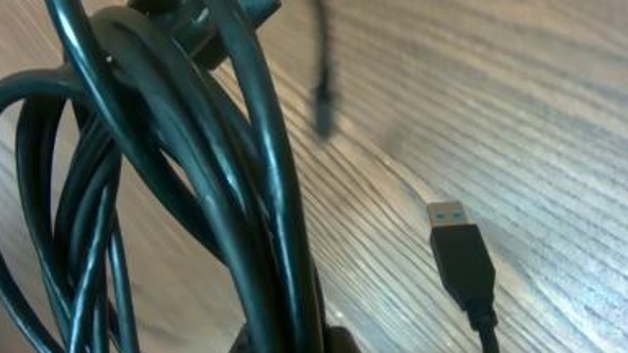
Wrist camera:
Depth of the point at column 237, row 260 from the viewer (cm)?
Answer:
about 7.7 cm
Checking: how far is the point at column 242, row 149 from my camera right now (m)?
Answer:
about 0.083 m
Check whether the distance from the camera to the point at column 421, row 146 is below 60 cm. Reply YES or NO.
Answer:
YES
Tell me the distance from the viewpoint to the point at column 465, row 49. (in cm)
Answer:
about 30.2 cm
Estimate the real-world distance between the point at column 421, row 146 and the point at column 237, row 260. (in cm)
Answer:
about 23.5 cm
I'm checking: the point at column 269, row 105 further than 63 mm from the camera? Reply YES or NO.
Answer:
YES
